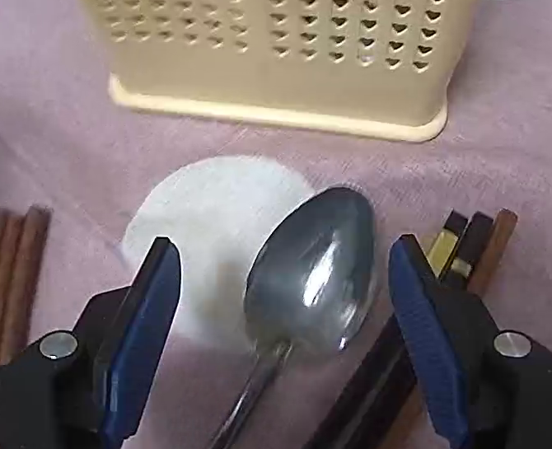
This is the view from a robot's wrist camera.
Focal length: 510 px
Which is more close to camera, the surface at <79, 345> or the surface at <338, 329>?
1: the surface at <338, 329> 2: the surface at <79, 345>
2
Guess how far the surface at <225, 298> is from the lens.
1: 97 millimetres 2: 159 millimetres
2
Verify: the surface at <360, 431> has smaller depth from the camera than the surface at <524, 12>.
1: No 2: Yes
2
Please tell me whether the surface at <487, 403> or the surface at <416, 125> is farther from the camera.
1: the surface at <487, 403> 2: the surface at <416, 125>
2
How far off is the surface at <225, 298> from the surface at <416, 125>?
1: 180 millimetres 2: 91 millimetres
2
